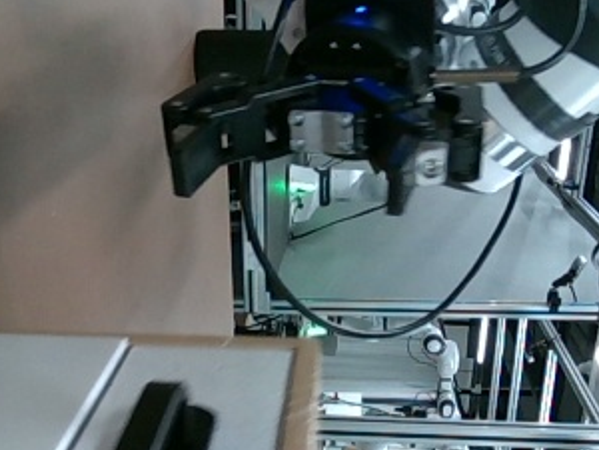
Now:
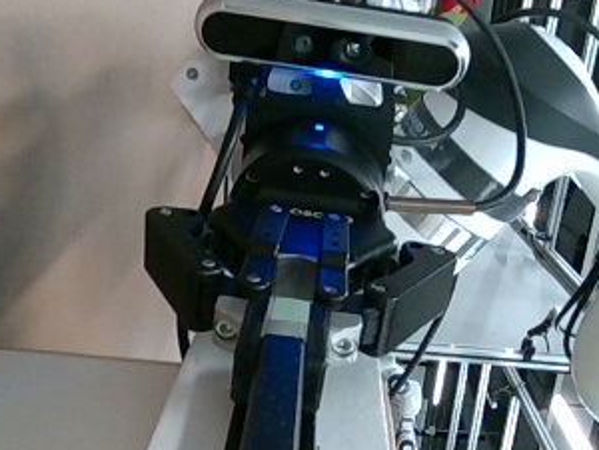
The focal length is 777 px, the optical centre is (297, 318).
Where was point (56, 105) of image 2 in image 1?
[9, 93]
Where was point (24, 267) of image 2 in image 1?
out of view
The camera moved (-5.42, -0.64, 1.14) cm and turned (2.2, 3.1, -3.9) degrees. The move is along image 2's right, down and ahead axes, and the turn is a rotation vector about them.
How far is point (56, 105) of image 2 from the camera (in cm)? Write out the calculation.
In image 1: (9, 93)
Lens distortion: small
Corrected for the turn = (9, 93) rotated by (-2.2, -3.1, 3.9) degrees = (-21, 100)
Shift in x = -21 - 56 = -77 px
Pixels from centre = -21 - 297 = -318 px
Depth = (focal length * move right - pixels from centre * move ahead) / shift = (777 * (-5.42) - (-318) * 1.14) / (-77) = (-4211.34 - (-362.52)) / (-77) = -3848.82 / (-77) = 50.0 cm
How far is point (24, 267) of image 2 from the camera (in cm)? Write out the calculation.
In image 1: out of view, so can't triangulate
Depth ≈ 46.8 cm
